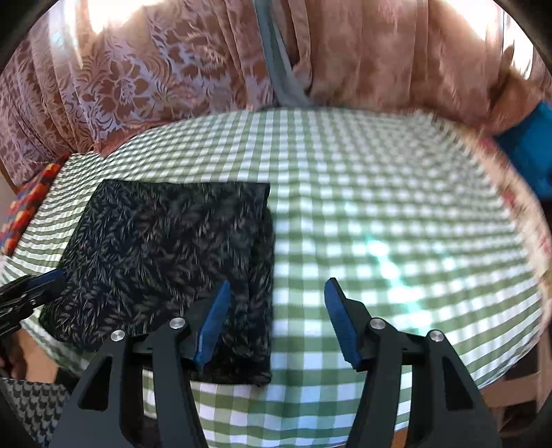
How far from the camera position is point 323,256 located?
0.21m

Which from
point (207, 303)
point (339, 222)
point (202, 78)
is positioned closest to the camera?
point (207, 303)

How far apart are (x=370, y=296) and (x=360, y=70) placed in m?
0.43

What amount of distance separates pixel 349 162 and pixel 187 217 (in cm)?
24.9

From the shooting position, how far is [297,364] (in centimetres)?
14.6

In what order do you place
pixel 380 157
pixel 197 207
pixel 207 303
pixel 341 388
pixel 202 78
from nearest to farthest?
pixel 207 303, pixel 341 388, pixel 197 207, pixel 380 157, pixel 202 78

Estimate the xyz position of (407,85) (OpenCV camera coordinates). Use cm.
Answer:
(31.0, -34.3, 33.7)

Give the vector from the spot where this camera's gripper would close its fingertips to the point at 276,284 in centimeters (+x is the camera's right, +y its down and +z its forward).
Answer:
(0.0, 1.3, 6.5)

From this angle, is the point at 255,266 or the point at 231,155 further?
the point at 231,155

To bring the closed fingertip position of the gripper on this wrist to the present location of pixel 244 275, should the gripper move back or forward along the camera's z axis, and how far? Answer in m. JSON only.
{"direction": "forward", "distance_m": 0.024}

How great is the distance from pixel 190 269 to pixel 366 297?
160 millimetres

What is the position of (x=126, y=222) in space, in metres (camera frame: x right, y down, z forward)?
(-0.164, -0.010, 0.191)

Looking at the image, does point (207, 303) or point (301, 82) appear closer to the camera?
point (207, 303)

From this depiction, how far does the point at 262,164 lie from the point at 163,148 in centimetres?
23.5

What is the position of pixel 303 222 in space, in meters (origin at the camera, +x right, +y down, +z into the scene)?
(0.031, -0.009, 0.238)

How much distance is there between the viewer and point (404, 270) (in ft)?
0.63

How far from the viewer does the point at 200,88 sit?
0.42m

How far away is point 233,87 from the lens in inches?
16.79

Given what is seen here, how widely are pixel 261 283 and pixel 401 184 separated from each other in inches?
9.69

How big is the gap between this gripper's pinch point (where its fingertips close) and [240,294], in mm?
33

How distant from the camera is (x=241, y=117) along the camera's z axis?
0.41 m

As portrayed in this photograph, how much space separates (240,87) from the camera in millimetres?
424

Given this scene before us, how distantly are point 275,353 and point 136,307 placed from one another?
121 millimetres

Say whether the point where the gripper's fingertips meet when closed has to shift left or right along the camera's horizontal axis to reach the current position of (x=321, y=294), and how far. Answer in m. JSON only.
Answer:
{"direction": "right", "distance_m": 0.041}

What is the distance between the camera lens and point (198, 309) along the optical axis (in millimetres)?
82

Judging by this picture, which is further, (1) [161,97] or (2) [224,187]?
(1) [161,97]

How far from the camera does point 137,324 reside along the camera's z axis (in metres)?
0.13
